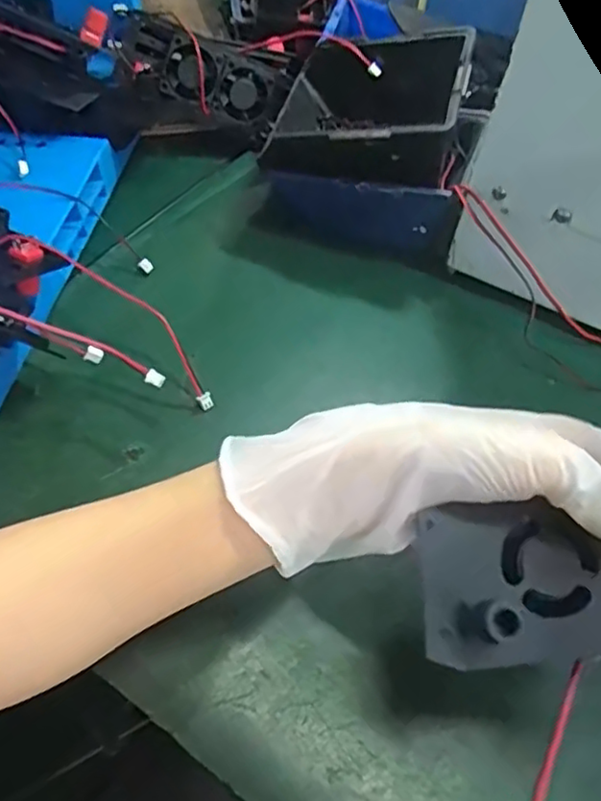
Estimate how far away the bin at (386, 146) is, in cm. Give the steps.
Endpoints: (427, 32), (427, 265)
True span: about 16.7 cm
Apparent span = 265 - 32 = 233 px
Focal length: about 640 px
Distance = focal length * true span / apparent span = 640 * 16.7 / 233 = 45.9 cm
